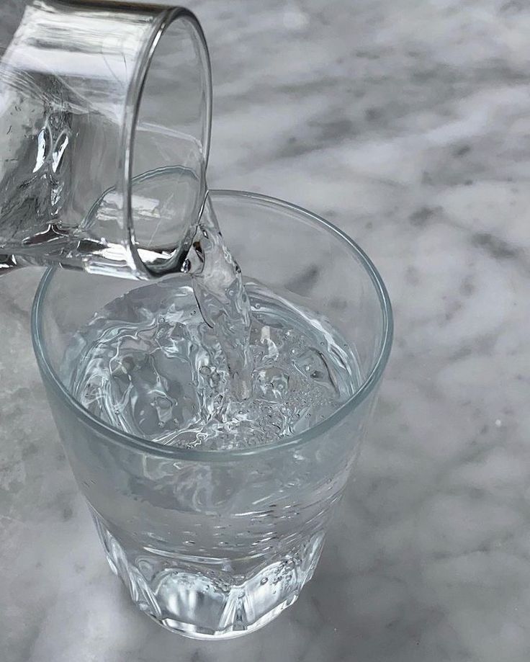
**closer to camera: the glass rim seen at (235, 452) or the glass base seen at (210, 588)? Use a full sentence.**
Of the glass base seen at (210, 588) and the glass rim seen at (235, 452), the one nearer the lens is the glass rim.

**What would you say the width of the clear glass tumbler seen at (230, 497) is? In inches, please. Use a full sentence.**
The clear glass tumbler seen at (230, 497) is roughly 3.2 inches across.

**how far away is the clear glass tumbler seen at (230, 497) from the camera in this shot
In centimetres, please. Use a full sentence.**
The clear glass tumbler seen at (230, 497) lies at roughly 37.2 centimetres from the camera.

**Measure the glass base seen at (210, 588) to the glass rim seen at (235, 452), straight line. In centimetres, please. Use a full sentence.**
The segment joining the glass base seen at (210, 588) and the glass rim seen at (235, 452) has a length of 8.0 centimetres.

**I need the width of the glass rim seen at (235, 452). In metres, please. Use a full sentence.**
The physical width of the glass rim seen at (235, 452) comes out to 0.081 metres.

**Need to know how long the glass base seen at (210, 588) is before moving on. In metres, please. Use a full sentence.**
The longest visible dimension of the glass base seen at (210, 588) is 0.048 metres.

